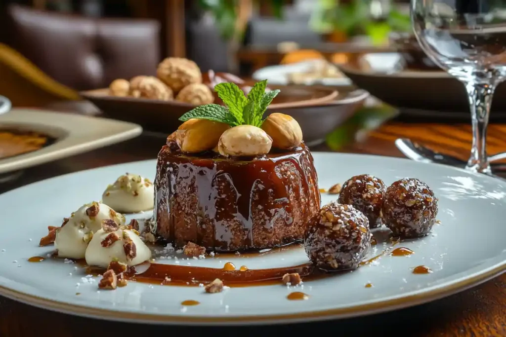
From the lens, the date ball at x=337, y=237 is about 373 millimetres away.
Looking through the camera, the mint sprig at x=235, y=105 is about 426 millimetres away.
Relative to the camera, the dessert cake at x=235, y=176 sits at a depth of 420 millimetres.
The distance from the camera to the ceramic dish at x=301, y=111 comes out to 557 millimetres.
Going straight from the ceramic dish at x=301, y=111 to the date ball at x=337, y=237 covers 194 millimetres.
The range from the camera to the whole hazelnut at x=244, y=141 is 407 millimetres.
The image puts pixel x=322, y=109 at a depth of 567 millimetres.
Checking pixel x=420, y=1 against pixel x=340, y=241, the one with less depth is pixel x=340, y=241.
